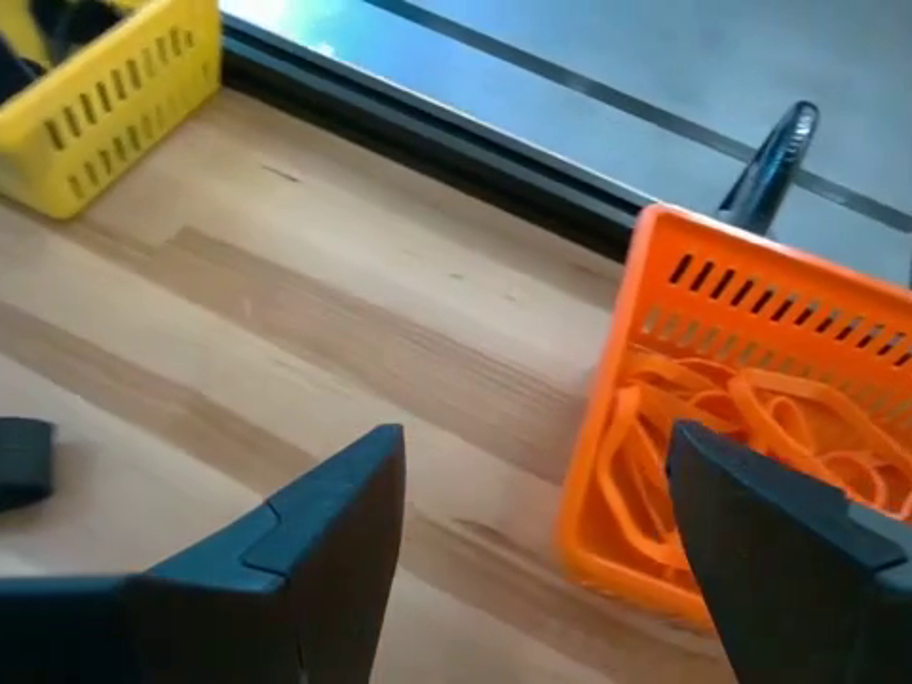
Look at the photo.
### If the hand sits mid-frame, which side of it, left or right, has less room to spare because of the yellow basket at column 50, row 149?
left

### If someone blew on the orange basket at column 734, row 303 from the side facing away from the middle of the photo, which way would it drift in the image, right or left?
left

